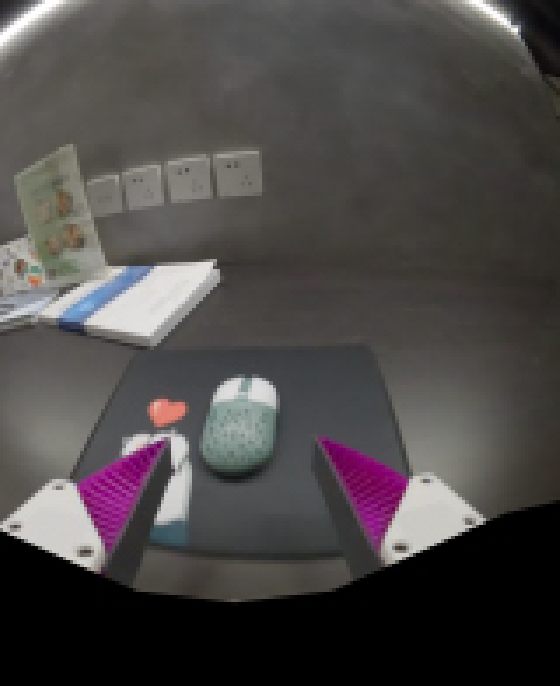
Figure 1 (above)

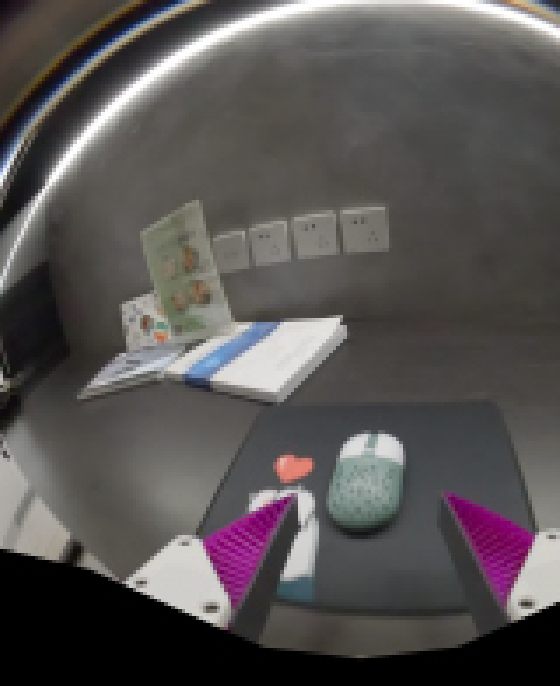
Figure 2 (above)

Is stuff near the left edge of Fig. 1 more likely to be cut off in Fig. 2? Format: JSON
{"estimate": "no"}
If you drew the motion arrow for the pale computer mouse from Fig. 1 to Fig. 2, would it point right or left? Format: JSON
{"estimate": "right"}
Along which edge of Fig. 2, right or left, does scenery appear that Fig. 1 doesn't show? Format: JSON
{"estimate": "left"}
